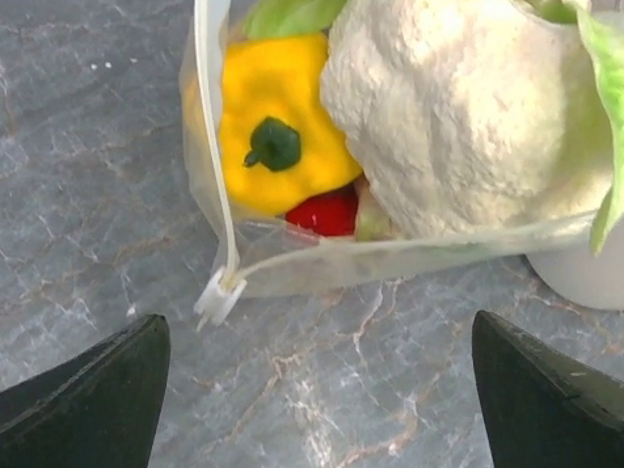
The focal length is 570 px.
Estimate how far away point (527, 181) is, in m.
0.136
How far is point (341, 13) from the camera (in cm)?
17.7
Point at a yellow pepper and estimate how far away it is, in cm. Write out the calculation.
Pixel: (287, 163)
Edge pixels: (257, 41), (300, 203)
Span in the image = sqrt((300 - 257)^2 + (203 - 41)^2) = 168 px
Physical span: about 6.3 cm
Depth = focal length * physical span / span in the image = 570 * 6.3 / 168 = 21.4 cm
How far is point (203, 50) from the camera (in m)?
0.142
